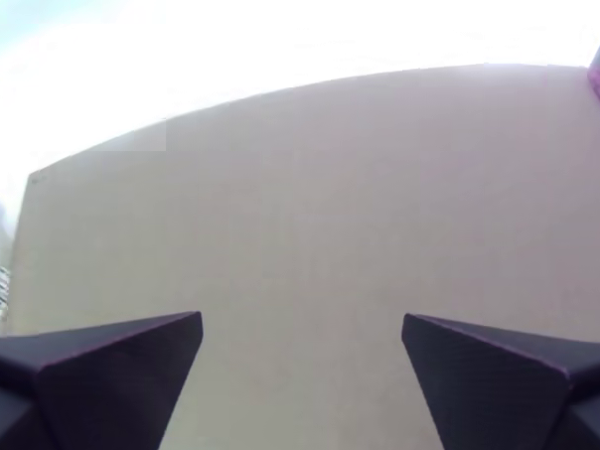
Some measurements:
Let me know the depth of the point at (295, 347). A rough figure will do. About 28 centimetres.
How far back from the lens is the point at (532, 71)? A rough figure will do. About 49 centimetres.
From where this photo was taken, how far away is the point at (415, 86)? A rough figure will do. About 45 centimetres.
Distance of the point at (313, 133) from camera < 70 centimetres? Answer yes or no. Yes.
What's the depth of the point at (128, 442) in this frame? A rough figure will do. About 6 centimetres.
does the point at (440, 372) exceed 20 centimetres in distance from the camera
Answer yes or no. No.
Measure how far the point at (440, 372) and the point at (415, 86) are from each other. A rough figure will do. About 46 centimetres.
